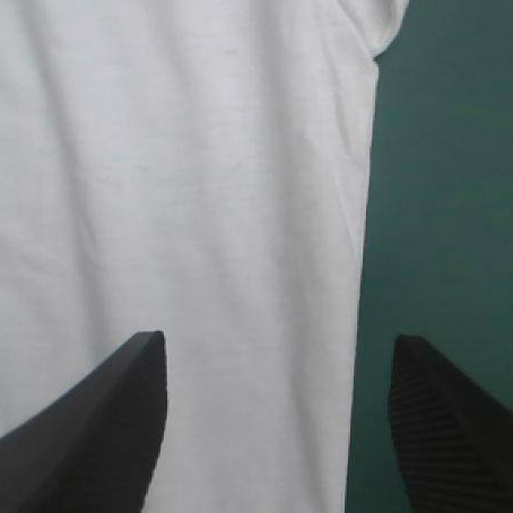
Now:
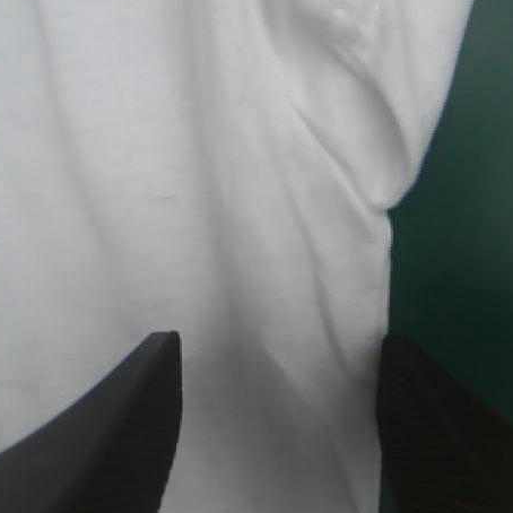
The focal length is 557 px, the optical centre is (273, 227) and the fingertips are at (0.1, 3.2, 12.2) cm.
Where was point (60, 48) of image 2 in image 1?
out of view
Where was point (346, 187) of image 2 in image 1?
[360, 42]
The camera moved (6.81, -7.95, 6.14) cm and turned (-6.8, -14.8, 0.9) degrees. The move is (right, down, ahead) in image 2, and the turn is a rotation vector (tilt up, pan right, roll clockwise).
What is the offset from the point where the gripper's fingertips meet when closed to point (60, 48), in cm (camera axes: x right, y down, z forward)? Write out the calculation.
Match in image 1: out of view, so can't triangulate
Depth ≈ 13.8 cm
Right of the camera = (x - centre x) × depth / focal length = (60 - 273) × 13.8 / 557 = -5.3 cm
Down from the camera = (y - centre y) × depth / focal length = (48 - 227) × 13.8 / 557 = -4.4 cm
From the fingertips = (right, down, depth) - fingertips = (-5.3, -4.4, 13.8) - (0.1, 3.2, 12.2) = (-5.4, -7.6, 1.6) cm
Is that point where the fingertips would close? no
